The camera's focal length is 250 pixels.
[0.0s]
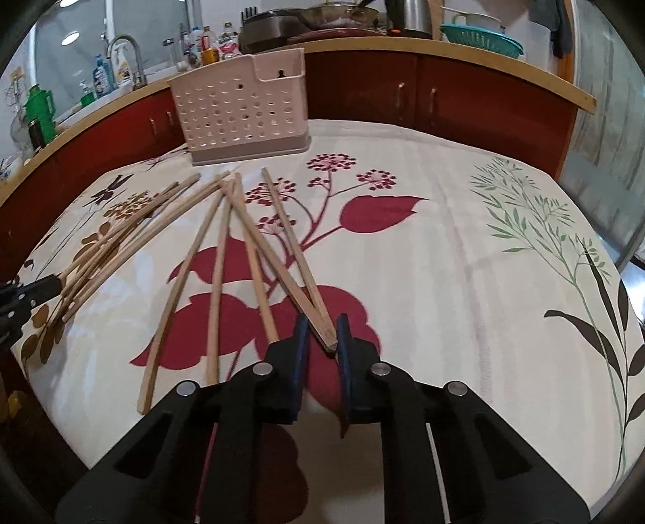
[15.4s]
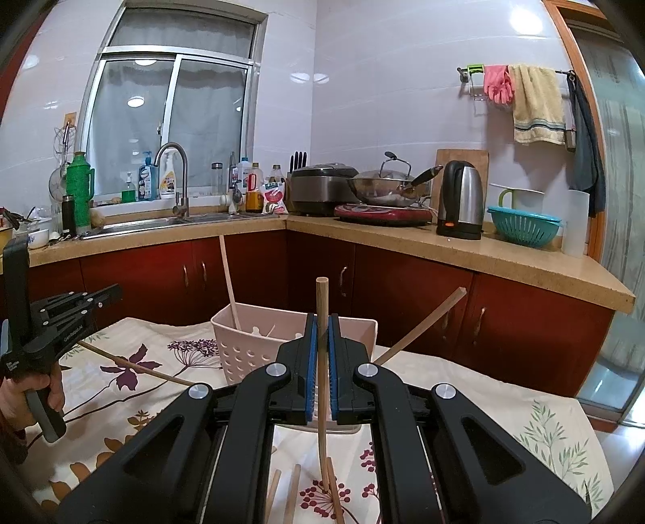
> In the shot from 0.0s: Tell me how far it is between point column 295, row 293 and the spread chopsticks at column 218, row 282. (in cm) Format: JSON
{"result_cm": 5.8}
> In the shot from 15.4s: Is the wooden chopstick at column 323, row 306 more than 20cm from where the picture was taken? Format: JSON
{"result": false}
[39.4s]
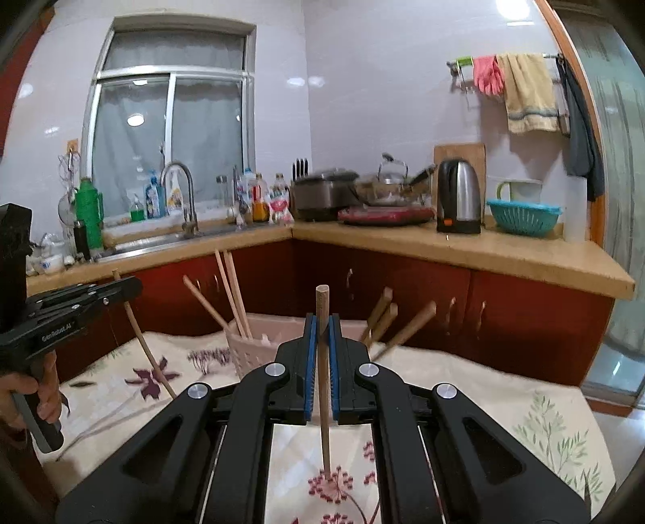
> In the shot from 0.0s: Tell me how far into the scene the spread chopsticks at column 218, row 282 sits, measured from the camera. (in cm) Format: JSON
{"result_cm": 16.3}
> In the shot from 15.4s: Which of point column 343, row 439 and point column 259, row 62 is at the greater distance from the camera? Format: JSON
{"result": "point column 259, row 62"}
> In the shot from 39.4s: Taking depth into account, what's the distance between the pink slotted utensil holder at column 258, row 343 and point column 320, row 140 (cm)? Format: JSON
{"result_cm": 162.1}
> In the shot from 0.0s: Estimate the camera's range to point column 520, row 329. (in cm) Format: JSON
{"result_cm": 11.9}
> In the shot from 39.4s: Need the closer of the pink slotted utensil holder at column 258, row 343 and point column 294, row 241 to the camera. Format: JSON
{"result": "pink slotted utensil holder at column 258, row 343"}
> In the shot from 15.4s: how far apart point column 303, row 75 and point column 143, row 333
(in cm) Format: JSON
{"result_cm": 186.5}
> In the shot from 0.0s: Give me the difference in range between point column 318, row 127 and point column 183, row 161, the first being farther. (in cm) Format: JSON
{"result_cm": 6.4}
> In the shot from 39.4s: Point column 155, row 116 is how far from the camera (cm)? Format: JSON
{"result_cm": 110.5}
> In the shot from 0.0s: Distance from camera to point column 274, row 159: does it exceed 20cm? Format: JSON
{"result": true}
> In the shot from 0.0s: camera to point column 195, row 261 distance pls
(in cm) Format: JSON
{"result_cm": 18.2}
